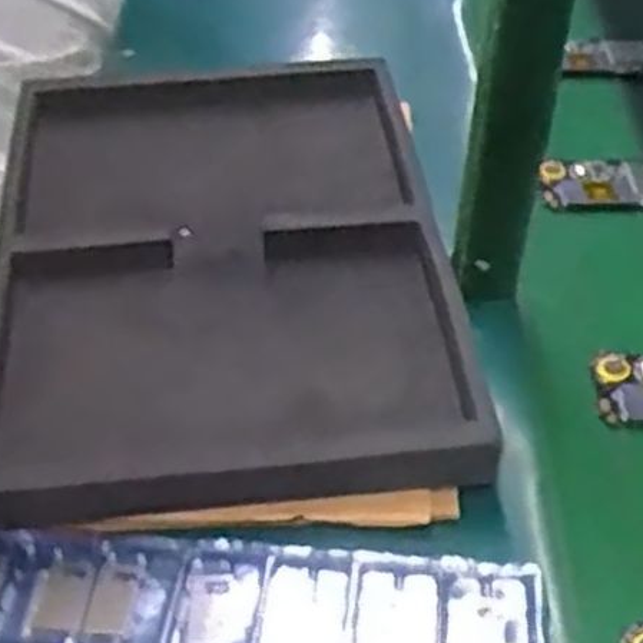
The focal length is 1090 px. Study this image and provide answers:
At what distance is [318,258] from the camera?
0.75 meters

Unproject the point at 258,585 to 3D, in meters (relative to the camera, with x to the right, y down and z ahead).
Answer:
(-0.034, 0.142, 0.582)

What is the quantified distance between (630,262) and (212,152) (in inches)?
13.99

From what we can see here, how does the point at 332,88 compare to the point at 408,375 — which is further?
the point at 332,88

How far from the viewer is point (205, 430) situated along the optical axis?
0.64 meters

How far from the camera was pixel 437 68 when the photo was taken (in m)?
1.12

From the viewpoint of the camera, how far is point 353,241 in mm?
754

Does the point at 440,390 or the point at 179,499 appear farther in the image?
the point at 440,390

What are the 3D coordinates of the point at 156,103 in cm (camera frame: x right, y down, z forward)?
(-13.5, -17.8, 91.0)

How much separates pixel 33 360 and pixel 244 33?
75.0cm

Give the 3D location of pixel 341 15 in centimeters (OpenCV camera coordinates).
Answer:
(2.5, -37.9, 137.4)

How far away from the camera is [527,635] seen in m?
0.55

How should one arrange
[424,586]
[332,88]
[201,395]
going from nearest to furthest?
[424,586] < [201,395] < [332,88]

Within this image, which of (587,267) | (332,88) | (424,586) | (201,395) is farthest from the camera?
(332,88)

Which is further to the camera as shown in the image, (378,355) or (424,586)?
(378,355)

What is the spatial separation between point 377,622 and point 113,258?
1.053 feet

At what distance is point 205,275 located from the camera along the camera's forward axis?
74.4cm

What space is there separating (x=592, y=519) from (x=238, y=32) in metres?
0.90

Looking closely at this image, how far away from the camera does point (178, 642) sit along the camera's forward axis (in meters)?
0.56

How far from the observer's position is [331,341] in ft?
2.27

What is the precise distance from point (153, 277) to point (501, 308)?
9.28 inches

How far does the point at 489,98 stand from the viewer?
2.085 ft

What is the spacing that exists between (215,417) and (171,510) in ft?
0.22
